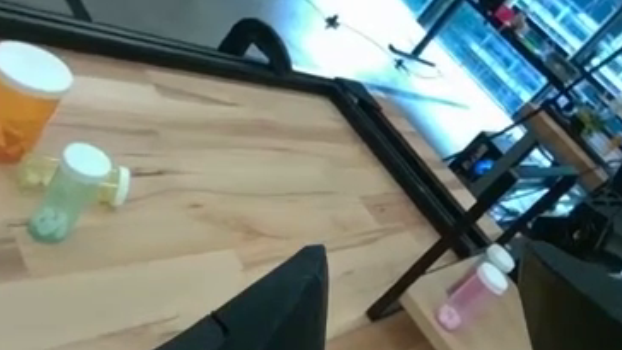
- I'd like the distance from the camera to the spot at pixel (291, 152). No need to be exact. Answer in a sentence.
- It's 60 centimetres away.
- closer to camera: the spot at pixel (518, 250) or the spot at pixel (593, 118)? Tell me briefly.
- The spot at pixel (518, 250), I think.
- Find the distance between the spot at pixel (455, 238) and the camera. No need to be exact. Tell me briefly.
- About 42 centimetres from the camera.
- What's the depth to the spot at pixel (226, 23)? No need to be exact. Answer in a sentence.
- The spot at pixel (226, 23) sits about 298 centimetres away.
- From the camera, how far is the spot at pixel (586, 251)? No need to be exact. Tell me briefly.
- About 56 centimetres.
- What's the camera's distance to the spot at pixel (482, 332)? No need to be exact. Tell me briefly.
- Maybe 48 centimetres.
- Could you work out the distance between the spot at pixel (518, 250) and the spot at pixel (226, 23)? No need to be exact. Answer in a sentence.
- It's about 265 centimetres.
